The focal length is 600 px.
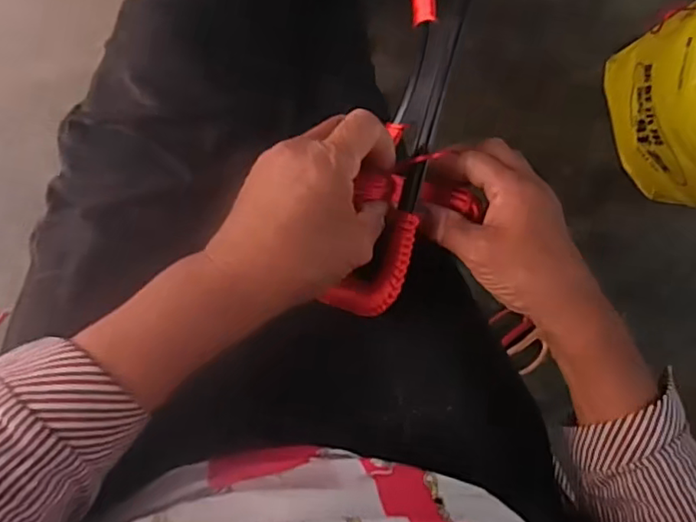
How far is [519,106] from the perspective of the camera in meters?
0.721

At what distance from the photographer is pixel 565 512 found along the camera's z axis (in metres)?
0.405

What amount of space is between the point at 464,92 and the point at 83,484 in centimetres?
57.1

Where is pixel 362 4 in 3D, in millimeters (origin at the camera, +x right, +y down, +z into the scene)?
(19, -265, 600)

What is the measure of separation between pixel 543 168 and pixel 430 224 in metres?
0.403

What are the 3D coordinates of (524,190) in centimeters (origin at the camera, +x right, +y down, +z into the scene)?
(11.1, -4.4, 35.7)

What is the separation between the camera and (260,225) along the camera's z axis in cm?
33.1

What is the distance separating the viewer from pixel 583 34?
0.718 meters

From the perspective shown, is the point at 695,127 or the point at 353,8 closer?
the point at 695,127

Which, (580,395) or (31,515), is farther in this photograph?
(580,395)

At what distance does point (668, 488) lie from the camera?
1.081ft

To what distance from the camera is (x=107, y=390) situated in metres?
0.311

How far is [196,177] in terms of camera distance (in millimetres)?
411

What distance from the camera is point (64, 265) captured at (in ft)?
1.292

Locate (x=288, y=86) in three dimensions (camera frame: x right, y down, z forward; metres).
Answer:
(-0.043, -0.140, 0.480)

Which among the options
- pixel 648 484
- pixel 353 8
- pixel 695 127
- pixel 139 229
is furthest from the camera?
pixel 353 8

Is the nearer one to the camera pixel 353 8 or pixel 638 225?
pixel 353 8

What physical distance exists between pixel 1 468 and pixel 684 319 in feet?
2.343

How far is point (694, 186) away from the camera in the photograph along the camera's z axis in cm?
56.1

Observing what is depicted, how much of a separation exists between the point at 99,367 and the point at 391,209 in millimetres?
176

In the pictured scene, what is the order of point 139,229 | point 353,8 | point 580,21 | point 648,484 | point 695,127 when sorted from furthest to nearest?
point 580,21
point 353,8
point 695,127
point 139,229
point 648,484

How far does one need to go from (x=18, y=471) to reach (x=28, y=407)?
0.026 m

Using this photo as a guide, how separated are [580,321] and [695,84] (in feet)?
1.038
